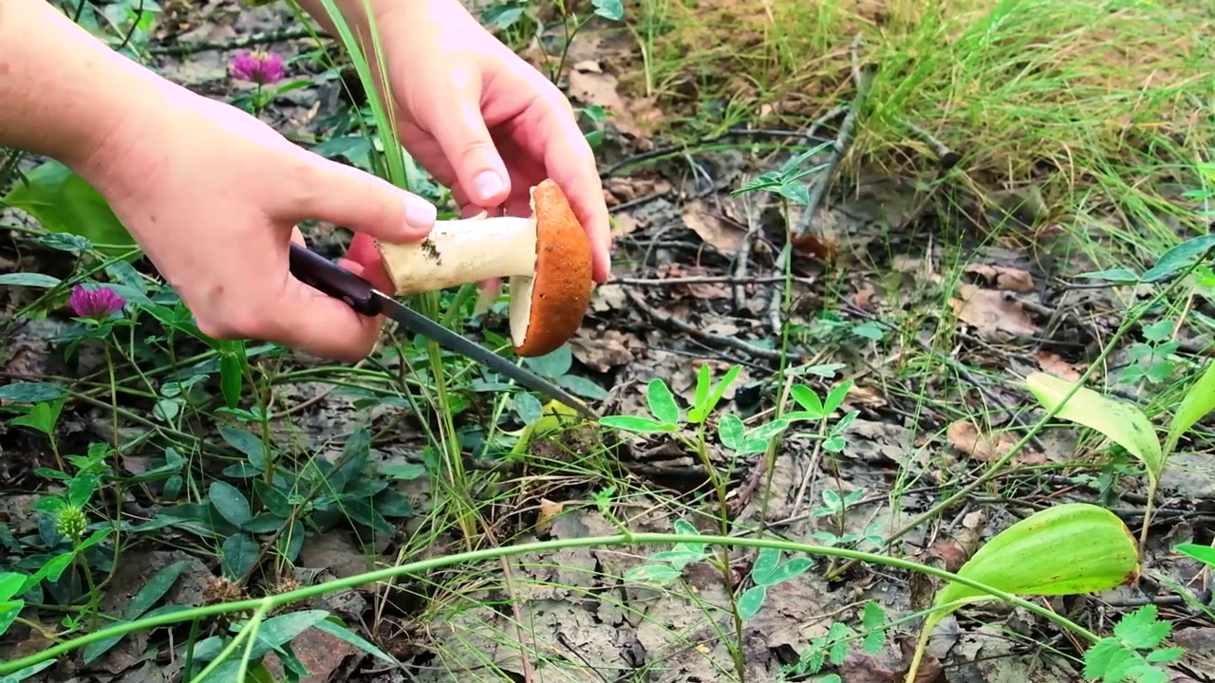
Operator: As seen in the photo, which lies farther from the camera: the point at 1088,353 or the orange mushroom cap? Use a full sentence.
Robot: Between the point at 1088,353 and the orange mushroom cap, the object deeper in the scene is the point at 1088,353.
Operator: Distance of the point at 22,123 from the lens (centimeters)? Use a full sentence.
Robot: The z-distance from the camera to the point at 22,123 is 32.8 cm.
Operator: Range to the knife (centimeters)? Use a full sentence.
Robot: The distance from the camera to the knife is 39.3 cm.
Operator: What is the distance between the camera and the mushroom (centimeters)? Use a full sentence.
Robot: The range from the camera to the mushroom is 39.4 cm.
